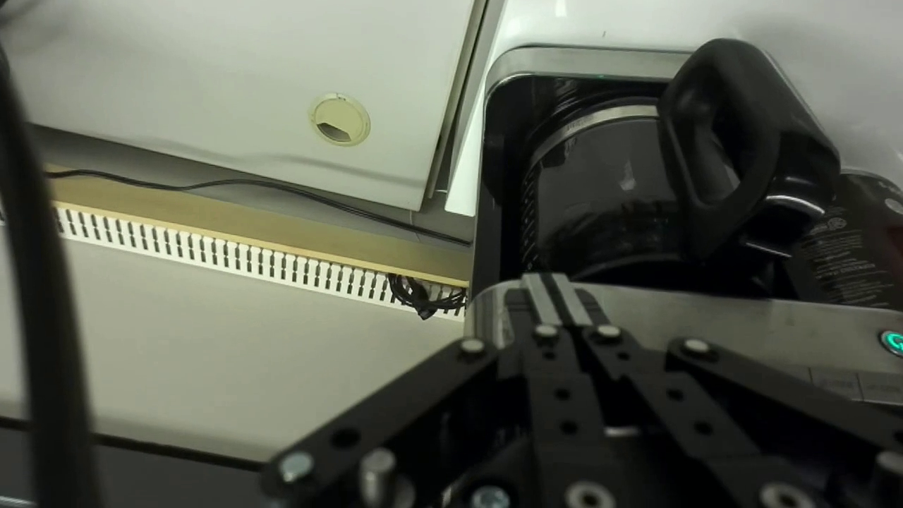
1. Looking at the round cream cover at (342,113), how wide is it, in millimeters? Roughly is fine.
70 millimeters
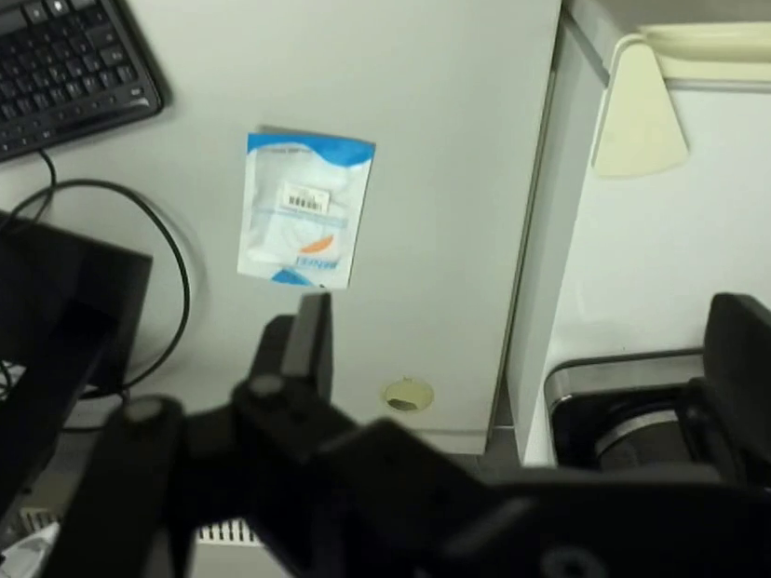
2. Looking at the blue-white packet at (306,209), how wide is it, in millimeters? Roughly is fine.
136 millimeters
